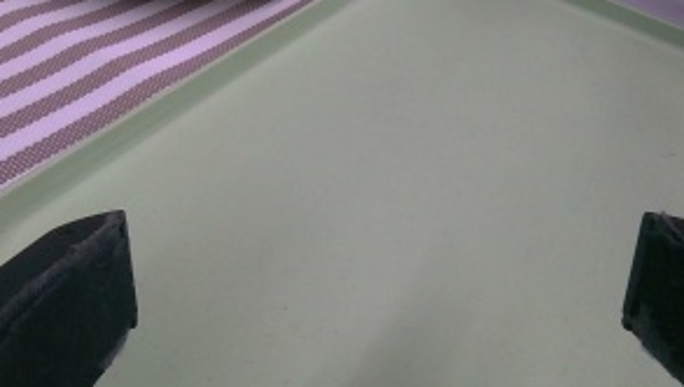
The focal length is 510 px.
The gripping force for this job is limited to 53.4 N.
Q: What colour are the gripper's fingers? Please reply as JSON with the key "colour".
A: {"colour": "black"}
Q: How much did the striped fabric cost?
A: The photo can't show what the striped fabric cost.
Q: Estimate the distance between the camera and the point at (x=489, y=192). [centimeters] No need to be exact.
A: Roughly 22 centimetres.
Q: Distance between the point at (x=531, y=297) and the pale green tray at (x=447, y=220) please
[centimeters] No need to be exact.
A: Around 4 centimetres, point to point.
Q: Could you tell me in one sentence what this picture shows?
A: Two dark gripper fingers are held over an empty, pale green tray-like surface with a raised rim, with striped material visible beyond its edge.
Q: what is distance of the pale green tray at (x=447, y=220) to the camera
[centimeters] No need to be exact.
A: It's about 21 centimetres away.
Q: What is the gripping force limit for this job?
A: The gripping force limit is 53.4 N.
